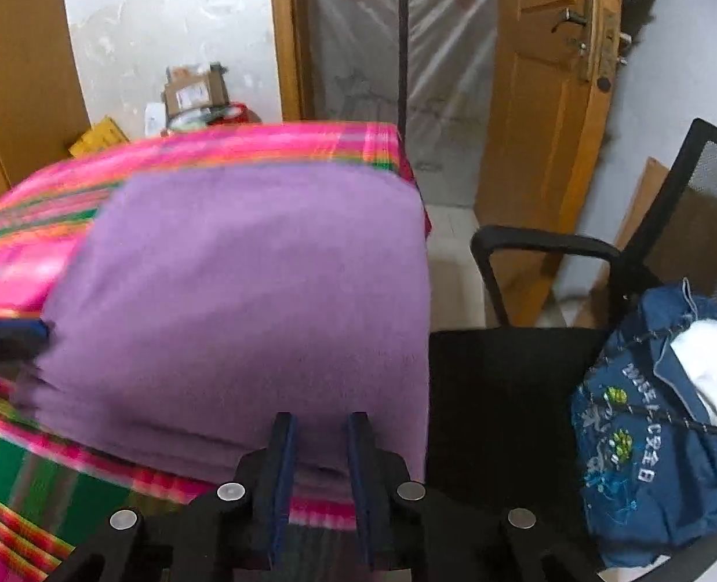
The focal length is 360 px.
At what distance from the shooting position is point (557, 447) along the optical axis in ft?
1.34

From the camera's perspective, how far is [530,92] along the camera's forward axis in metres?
0.80

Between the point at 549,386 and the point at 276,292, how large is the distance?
499 millimetres

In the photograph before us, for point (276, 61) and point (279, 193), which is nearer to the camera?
point (279, 193)

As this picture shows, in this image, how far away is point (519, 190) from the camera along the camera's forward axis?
0.92m

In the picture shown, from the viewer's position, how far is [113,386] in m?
0.12

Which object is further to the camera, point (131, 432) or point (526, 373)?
point (526, 373)

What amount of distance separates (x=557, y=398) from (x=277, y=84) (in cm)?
129.5

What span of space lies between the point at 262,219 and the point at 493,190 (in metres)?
1.33

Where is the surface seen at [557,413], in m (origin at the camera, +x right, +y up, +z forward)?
(0.301, -0.172, 0.450)

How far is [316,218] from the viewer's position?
0.589 feet

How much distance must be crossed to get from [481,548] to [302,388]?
0.08m

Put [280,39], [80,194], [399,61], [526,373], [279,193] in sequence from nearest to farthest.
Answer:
[279,193] < [80,194] < [526,373] < [280,39] < [399,61]

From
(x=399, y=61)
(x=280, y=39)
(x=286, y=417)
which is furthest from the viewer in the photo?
(x=399, y=61)

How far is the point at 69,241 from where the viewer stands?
0.864 feet

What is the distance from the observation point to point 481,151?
1.58m

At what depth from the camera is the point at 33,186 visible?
0.43m

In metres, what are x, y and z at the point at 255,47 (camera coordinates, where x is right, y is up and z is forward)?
(-0.345, 0.905, 1.046)

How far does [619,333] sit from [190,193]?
532 millimetres

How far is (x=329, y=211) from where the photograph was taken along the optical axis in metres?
0.18

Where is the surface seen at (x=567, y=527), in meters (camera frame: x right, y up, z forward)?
(0.282, -0.291, 0.327)

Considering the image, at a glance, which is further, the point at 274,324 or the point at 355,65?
the point at 355,65

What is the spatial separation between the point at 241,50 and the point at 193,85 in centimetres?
22.1
